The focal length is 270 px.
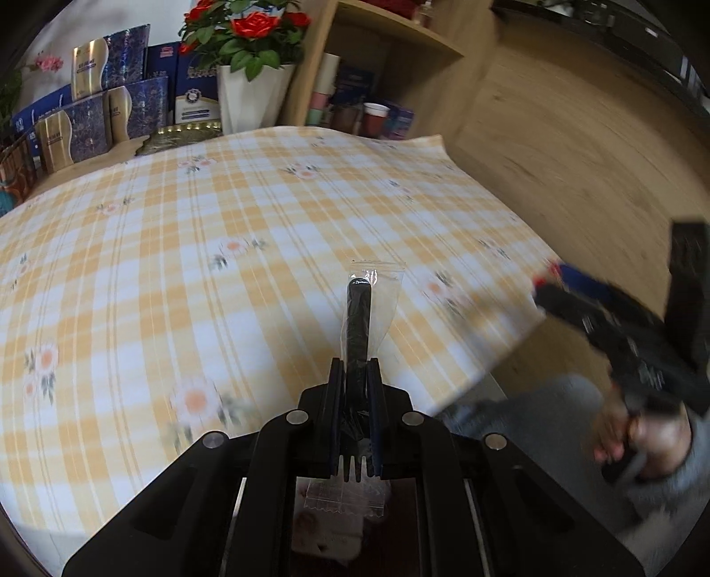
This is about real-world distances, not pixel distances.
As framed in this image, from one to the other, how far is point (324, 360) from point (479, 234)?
14.67 inches

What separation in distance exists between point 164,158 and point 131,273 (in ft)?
0.95

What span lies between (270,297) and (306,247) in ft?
0.27

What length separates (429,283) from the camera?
12.39 inches

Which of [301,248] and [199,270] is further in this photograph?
[301,248]

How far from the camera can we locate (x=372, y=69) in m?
0.74

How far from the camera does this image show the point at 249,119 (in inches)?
18.64

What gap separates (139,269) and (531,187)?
86.0cm

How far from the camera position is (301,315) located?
23.9 centimetres

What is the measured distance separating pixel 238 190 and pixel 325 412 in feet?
1.15

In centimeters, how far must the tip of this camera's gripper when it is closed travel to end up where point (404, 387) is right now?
10.8

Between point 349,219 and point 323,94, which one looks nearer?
point 349,219

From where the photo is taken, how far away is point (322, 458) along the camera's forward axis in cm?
6.1

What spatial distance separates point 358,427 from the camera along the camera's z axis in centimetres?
10.7

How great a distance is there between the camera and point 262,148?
448 millimetres

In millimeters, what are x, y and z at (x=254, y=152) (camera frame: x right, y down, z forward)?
(-181, -262, 430)

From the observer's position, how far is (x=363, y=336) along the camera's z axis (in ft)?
0.43

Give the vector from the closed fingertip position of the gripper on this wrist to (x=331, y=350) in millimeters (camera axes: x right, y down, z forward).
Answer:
(-18, 12, 94)

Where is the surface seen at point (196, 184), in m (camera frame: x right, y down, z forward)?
(-0.227, -0.160, 0.326)

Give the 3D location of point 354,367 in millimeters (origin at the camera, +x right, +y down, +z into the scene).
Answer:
(1, 33, 121)

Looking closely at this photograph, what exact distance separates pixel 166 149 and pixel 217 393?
57.2 cm

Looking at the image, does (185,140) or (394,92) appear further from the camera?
(394,92)

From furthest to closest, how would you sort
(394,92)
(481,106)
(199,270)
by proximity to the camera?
(394,92) → (481,106) → (199,270)

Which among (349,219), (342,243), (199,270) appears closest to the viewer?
(199,270)

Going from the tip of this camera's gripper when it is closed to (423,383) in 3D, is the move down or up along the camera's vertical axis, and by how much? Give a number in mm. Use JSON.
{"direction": "down", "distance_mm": 43}

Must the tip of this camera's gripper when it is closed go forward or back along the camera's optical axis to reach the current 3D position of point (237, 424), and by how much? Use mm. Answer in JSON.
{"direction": "forward", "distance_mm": 34}

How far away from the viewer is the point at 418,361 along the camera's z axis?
0.24m
